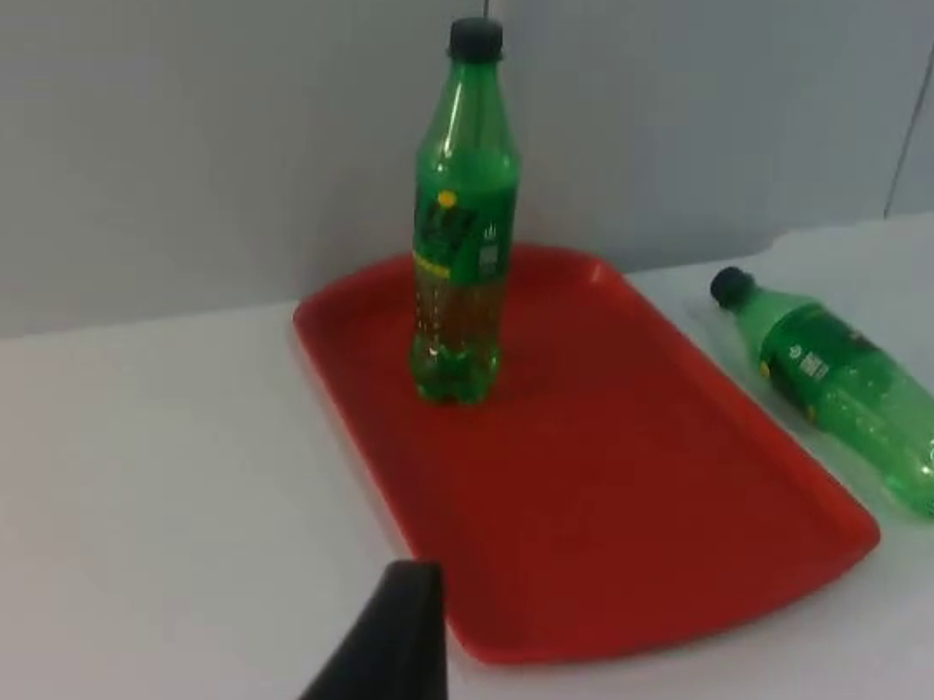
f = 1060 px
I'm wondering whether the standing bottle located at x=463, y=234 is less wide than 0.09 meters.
yes
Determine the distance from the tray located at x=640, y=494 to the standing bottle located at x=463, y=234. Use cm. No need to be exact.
Best guess: 18 centimeters.
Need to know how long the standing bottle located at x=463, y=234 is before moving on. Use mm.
Maybe 237 millimeters.
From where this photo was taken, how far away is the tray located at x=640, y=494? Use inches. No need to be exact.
24 inches.
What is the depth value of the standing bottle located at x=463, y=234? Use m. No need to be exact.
About 0.60 meters.
